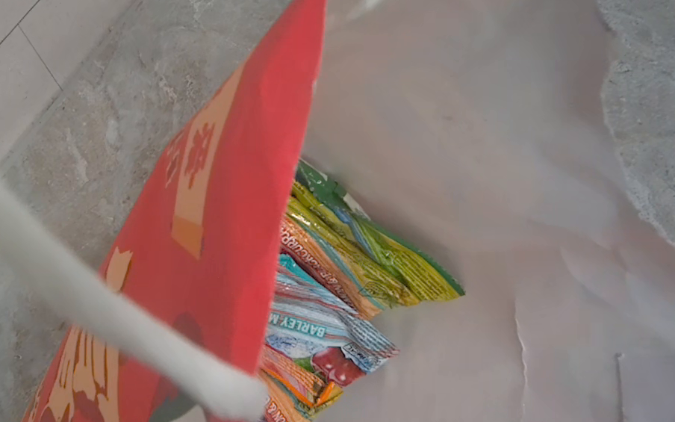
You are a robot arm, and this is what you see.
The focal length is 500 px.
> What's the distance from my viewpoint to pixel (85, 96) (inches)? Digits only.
19.5
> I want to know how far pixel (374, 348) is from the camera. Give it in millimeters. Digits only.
338
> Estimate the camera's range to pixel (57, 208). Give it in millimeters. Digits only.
422
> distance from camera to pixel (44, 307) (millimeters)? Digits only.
370
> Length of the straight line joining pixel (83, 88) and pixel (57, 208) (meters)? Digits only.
0.148
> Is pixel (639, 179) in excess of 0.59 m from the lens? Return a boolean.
False
